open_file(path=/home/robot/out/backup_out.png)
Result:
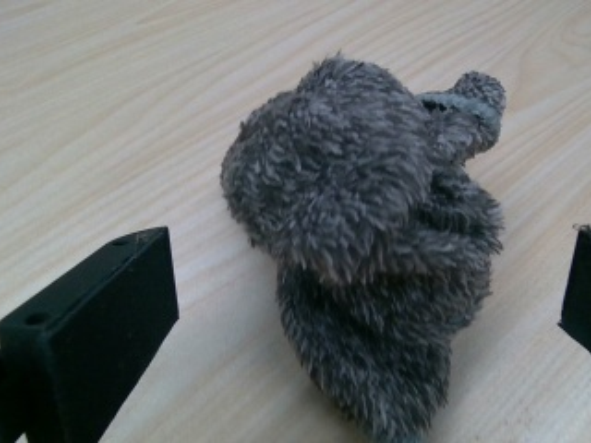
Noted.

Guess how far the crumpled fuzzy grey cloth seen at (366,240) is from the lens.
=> 3.5 inches
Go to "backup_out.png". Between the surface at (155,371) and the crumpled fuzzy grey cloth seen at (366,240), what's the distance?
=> 3.9 inches
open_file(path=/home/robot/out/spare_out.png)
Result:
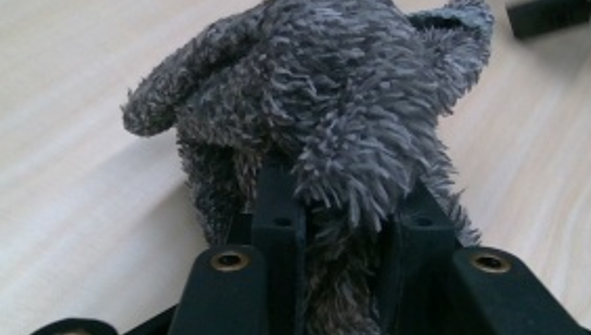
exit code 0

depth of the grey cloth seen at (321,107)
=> 3.8 inches
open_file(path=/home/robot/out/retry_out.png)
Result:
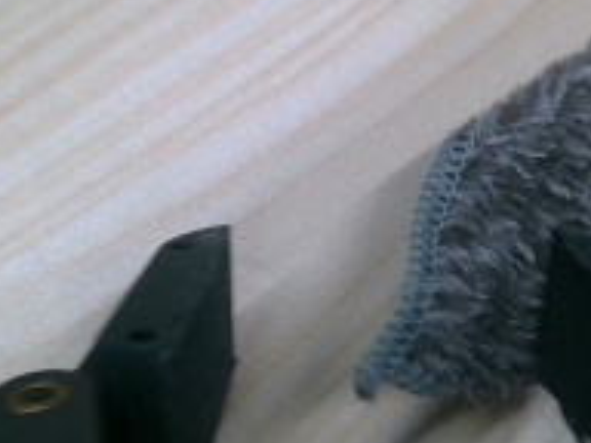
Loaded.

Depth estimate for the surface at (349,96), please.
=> 5.2 inches
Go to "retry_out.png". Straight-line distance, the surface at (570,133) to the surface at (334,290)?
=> 1.8 inches
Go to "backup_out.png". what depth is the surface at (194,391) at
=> 5.6 inches
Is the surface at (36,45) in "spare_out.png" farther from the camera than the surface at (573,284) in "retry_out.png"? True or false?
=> True
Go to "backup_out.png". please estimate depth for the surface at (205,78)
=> 8.9 inches
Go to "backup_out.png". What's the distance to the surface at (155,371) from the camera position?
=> 5.8 inches
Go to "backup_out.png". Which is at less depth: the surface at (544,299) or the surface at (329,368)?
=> The surface at (329,368)
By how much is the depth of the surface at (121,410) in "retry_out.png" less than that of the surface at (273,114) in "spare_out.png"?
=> 1.0 inches
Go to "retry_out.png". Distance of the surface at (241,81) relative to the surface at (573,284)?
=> 3.0 inches
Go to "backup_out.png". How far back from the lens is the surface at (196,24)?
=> 9.9 inches
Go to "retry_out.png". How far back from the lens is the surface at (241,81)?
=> 5.2 inches
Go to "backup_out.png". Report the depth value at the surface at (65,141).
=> 8.1 inches
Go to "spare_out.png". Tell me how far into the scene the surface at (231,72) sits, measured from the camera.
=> 4.8 inches
